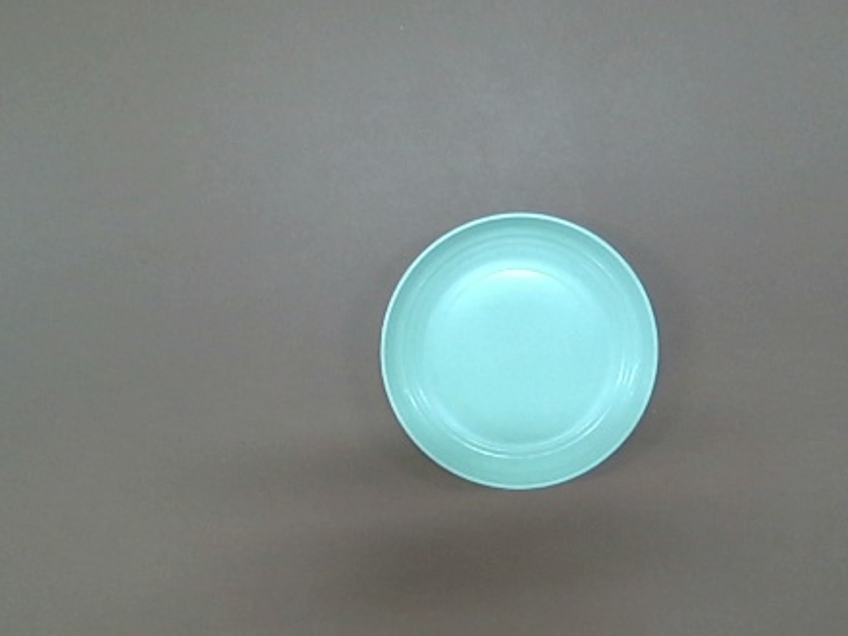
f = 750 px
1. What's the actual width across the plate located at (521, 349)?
19.6 cm.
